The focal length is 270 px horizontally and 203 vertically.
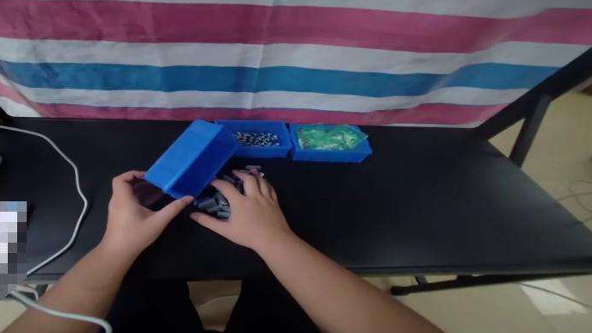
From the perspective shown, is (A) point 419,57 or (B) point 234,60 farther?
(A) point 419,57

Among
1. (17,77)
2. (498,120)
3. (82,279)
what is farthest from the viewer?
(498,120)

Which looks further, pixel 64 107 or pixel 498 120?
pixel 498 120

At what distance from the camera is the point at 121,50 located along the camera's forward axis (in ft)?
1.155

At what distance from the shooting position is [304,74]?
0.500 m

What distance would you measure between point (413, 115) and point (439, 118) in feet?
0.222

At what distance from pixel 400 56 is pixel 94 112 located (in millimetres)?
621

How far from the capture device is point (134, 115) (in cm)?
50.9

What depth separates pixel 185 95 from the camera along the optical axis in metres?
0.481

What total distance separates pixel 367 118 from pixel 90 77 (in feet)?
2.042

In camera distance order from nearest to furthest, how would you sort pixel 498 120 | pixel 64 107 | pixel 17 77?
1. pixel 17 77
2. pixel 64 107
3. pixel 498 120

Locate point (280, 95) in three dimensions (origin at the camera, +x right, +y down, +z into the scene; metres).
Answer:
(-0.031, -0.194, 0.543)

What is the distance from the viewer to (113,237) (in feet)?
1.031

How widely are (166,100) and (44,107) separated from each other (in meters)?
0.279

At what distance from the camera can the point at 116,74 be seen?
0.399 meters

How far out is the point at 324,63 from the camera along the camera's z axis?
479 millimetres

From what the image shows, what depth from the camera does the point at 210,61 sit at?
41.1 cm

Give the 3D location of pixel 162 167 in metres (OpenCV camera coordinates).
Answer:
(-0.182, 0.003, 0.343)

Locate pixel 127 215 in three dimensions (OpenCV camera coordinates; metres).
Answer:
(-0.215, 0.085, 0.320)

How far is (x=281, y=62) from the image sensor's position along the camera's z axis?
1.491ft

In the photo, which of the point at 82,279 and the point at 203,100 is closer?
the point at 82,279

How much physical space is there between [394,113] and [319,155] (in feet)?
0.970

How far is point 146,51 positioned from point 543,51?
720 mm
